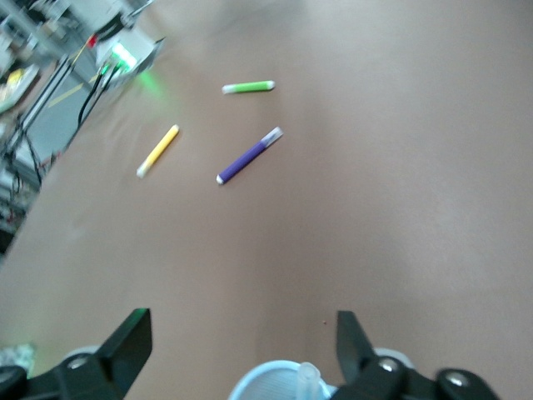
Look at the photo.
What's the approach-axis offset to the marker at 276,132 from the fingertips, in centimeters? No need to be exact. 38 cm.
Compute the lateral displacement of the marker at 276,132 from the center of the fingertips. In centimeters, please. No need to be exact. 3 cm right.
